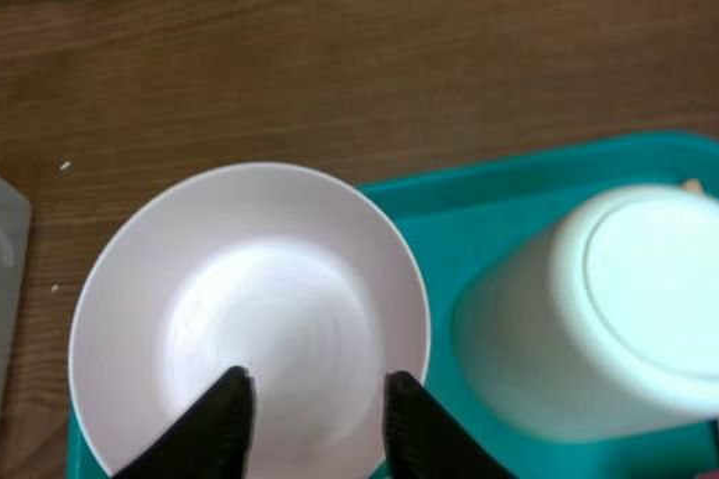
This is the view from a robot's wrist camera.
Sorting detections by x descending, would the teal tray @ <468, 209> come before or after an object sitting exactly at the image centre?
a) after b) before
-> b)
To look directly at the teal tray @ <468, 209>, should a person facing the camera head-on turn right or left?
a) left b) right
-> a)
